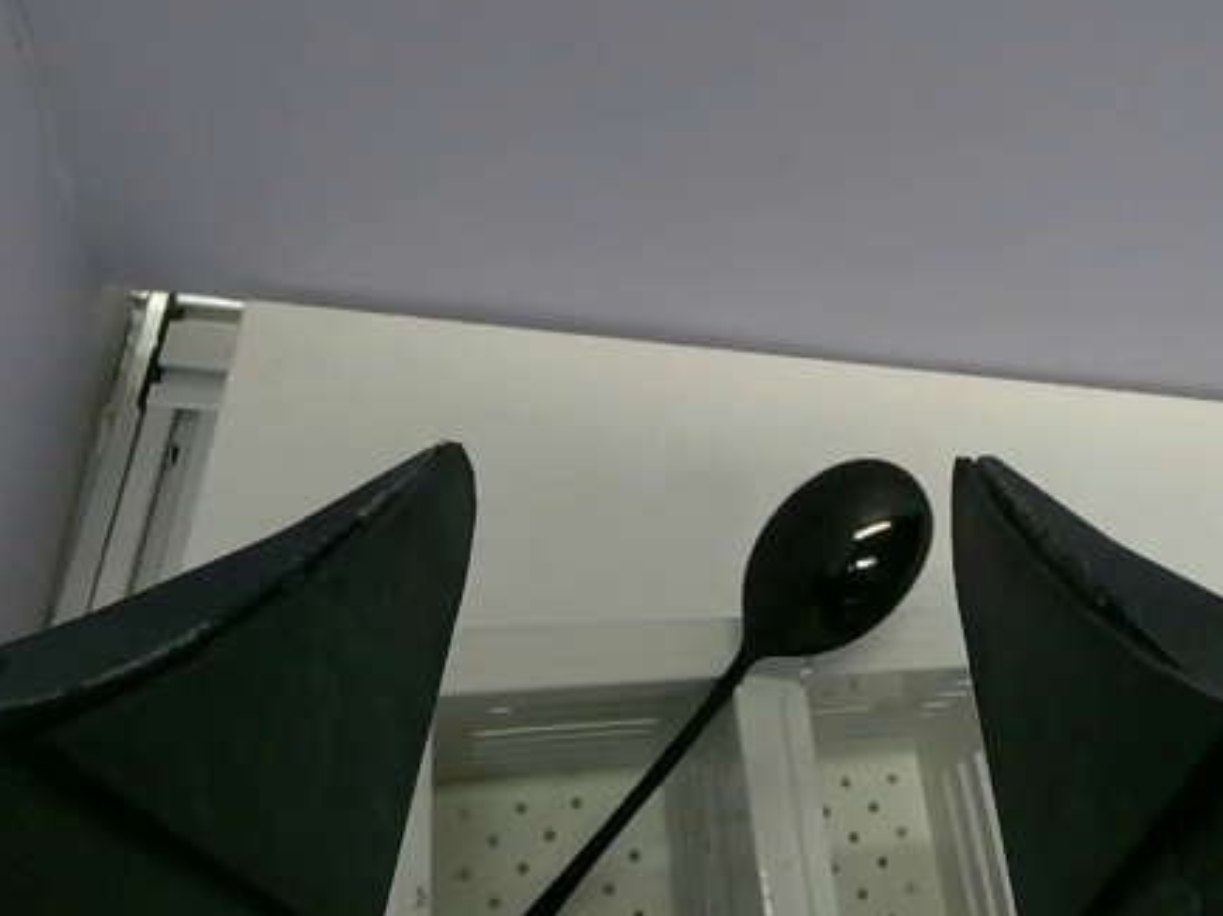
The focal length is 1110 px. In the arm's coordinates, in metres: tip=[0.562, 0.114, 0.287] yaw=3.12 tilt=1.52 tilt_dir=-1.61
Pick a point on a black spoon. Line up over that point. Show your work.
Black spoon: pixel (841, 553)
Where the gripper would land: (546, 851)
Error right in the picture ≈ 0.054 m
Error up in the picture ≈ 0.044 m
Picture right, in the arm's axes = (cos(yaw), sin(yaw)) = (cos(3.12), sin(3.12)) = (-1.000, 0.022)
Picture up, in the arm's axes = (-sin(yaw), cos(yaw)) = (-0.022, -1.000)
Move = error right · picture right + error up · picture up = 0.054 · (-1.000, 0.022) + 0.044 · (-0.022, -1.000) = (-0.055, -0.043) m
Target = tip + move = (0.562, 0.114) + (-0.055, -0.043) = (0.507, 0.071) m
Distance to move = √((-0.055)² + (-0.043)²) = 0.070 m
Already lined up (within 0.02 m)? 0.070 ≥ 0.02, so no
